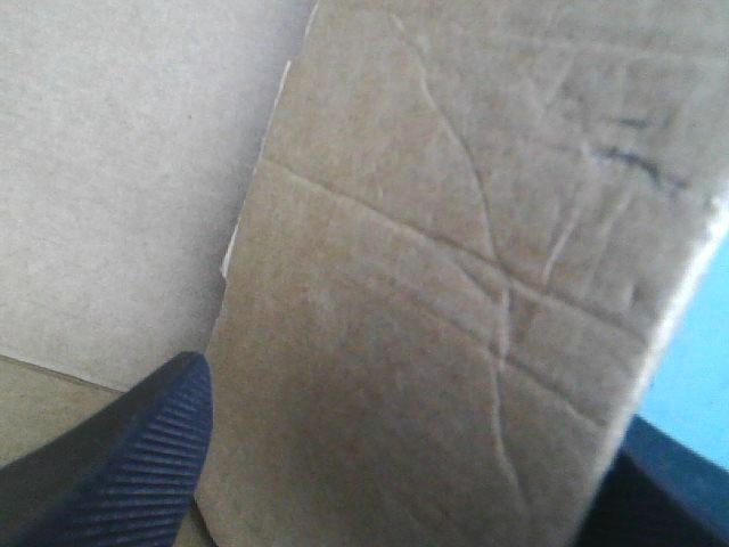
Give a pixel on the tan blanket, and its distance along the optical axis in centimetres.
No tan blanket in view, so I can't say.

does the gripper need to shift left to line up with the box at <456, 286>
No

